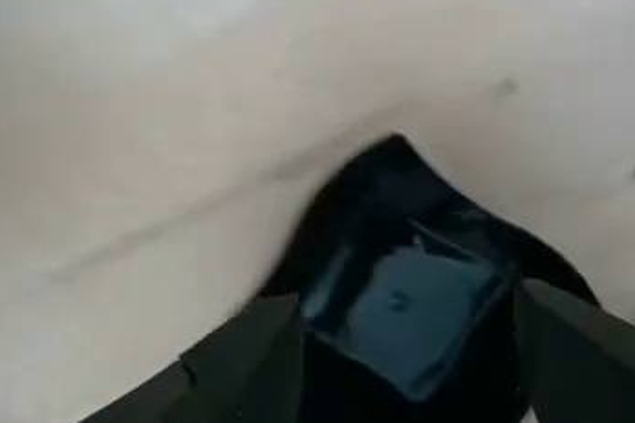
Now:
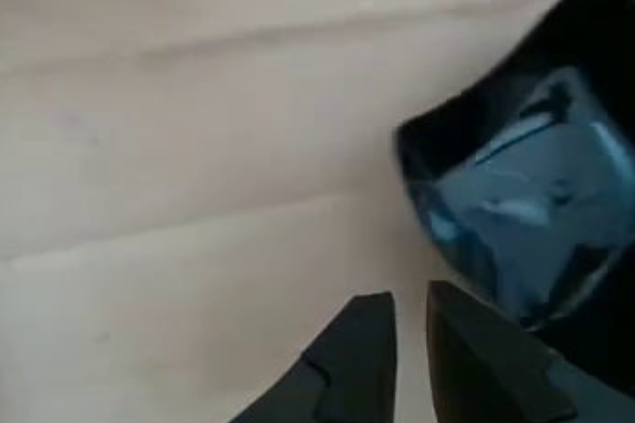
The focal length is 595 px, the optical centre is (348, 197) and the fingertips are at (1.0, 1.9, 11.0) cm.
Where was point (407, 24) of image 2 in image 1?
[230, 201]
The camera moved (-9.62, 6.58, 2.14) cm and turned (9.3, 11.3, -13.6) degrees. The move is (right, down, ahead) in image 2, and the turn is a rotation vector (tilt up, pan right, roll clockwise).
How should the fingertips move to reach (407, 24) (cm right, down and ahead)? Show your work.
Match in image 1: (230, 201)
Lens distortion: small
With the camera's turn undone = (230, 201) rotated by (-9.3, -11.3, 13.6) degrees = (91, 256)
Shift in x = 91 - 407 = -316 px
Pixels from centre = 91 - 348 = -257 px
Depth = (focal length * move right - pixels from centre * move ahead) / shift = (595 * (-9.62) - (-257) * 2.14) / (-316) = (-5723.9 - (-549.98)) / (-316) = -5173.92 / (-316) = 16.4 cm
Right of the camera = (x - centre x) * depth / focal length = (407 - 348) * 16.4 / 595 = 1.6 cm
Down from the camera = (y - centre y) * depth / focal length = (24 - 197) * 16.4 / 595 = -4.8 cm
From the fingertips = (right, down, depth) - fingertips = (1.6, -4.8, 16.4) - (1.0, 1.9, 11.0) = (0.6, -6.7, 5.4) cm
Between the fingers? no
